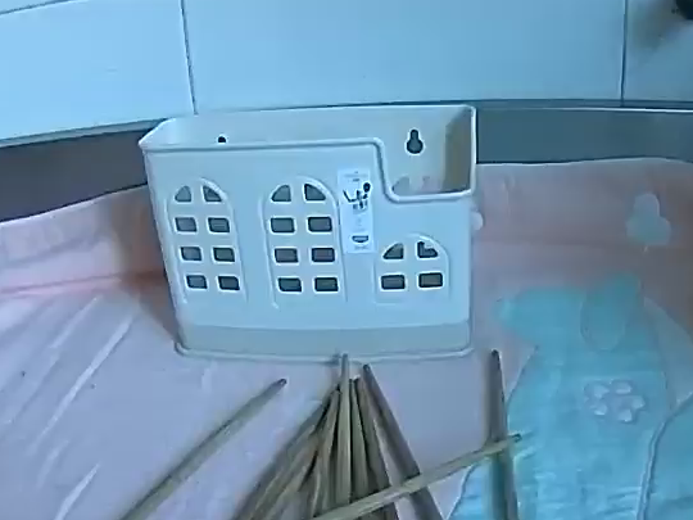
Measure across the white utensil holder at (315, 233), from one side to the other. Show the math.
Actual size ~ 15.5 cm
Edge pixels: (307, 109), (313, 358)
Size in the image = sqrt((313 - 307)**2 + (358 - 109)**2) = 249 px
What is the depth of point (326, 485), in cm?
38.4
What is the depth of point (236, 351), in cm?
48.4
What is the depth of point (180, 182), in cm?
42.9
